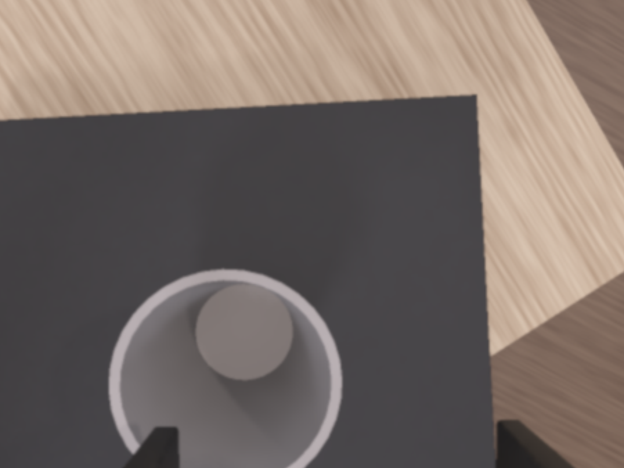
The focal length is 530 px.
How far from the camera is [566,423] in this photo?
0.933 feet

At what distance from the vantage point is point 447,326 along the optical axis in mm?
234

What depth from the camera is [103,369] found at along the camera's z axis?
0.226m

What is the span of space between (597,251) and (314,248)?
159 millimetres

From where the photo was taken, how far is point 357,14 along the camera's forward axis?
10.70 inches

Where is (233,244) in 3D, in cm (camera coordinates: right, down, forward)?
(-3.4, 0.5, 22.8)

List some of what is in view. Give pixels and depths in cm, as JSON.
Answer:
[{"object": "cup", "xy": [228, 380], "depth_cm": 22.3}, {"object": "box", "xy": [251, 204], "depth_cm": 22.8}]

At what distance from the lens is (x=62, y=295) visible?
0.224 m

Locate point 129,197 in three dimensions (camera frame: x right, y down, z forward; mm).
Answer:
(-77, -15, 225)

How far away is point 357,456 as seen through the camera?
0.233 metres

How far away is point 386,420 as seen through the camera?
0.234 meters

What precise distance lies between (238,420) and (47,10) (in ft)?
0.715

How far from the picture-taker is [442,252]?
0.233m
